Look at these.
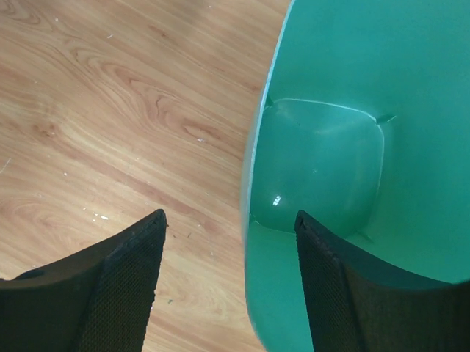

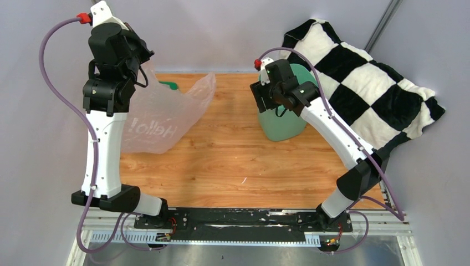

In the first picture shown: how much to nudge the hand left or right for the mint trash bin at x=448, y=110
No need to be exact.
Right 191mm
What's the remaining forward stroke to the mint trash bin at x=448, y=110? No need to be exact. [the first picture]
Roughly 146mm
